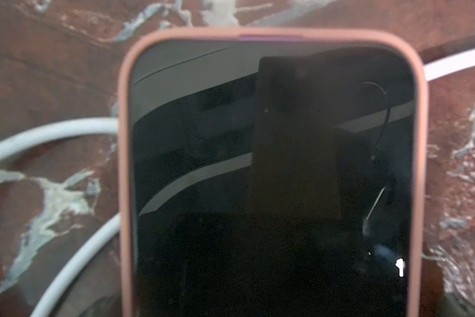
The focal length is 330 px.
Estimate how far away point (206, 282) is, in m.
0.086
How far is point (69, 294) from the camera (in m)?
0.099
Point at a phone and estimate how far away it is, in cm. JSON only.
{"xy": [221, 284], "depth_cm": 8.6}
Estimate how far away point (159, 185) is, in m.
0.085
